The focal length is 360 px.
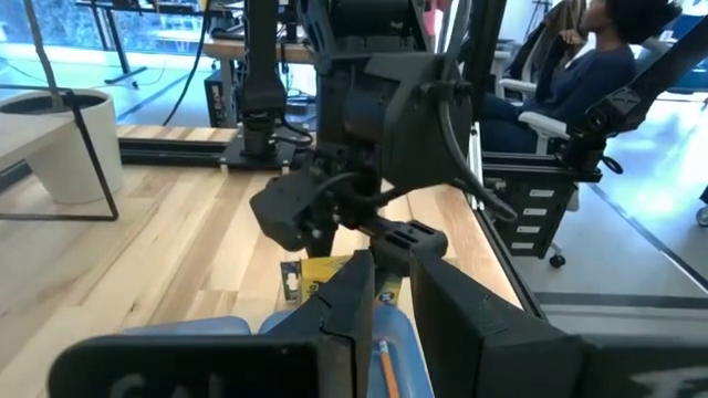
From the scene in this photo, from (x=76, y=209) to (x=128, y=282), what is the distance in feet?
0.656

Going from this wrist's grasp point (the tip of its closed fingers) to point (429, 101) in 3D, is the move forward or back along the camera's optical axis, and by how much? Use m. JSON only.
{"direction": "forward", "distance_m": 0.087}

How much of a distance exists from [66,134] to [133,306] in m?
0.220

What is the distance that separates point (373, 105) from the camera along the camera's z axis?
0.213m

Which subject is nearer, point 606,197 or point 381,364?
point 381,364

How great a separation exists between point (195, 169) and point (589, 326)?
5.293 feet

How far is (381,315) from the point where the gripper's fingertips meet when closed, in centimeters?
25.4

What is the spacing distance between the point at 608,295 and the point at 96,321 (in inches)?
76.51

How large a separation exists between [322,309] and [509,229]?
2.410 feet

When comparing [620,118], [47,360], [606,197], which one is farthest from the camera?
[606,197]

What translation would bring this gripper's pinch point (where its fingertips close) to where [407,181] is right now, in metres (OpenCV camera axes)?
(0.019, -0.031, 0.098)

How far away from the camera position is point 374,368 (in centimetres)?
33.1

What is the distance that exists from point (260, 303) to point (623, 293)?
1.882 metres

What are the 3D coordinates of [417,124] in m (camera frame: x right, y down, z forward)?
(0.033, -0.043, 0.198)

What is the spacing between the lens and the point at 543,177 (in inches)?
26.68

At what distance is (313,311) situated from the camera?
67 millimetres

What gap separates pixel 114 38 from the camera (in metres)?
3.872

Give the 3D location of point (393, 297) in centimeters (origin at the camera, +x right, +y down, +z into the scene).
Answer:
(3.4, 9.2, 34.5)

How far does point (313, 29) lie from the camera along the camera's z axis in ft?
0.794

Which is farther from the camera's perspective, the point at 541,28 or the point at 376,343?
the point at 541,28

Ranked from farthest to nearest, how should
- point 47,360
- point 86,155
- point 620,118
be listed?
point 620,118 > point 86,155 > point 47,360

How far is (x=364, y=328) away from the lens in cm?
7.3

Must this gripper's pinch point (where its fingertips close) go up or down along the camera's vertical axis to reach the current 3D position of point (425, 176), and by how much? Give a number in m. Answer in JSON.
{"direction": "up", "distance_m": 0.035}

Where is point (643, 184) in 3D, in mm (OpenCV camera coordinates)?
(2170, -142, 2692)

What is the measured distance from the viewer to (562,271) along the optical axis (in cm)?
177.5

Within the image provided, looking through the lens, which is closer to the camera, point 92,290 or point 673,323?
point 92,290

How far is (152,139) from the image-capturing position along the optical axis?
70.2 cm
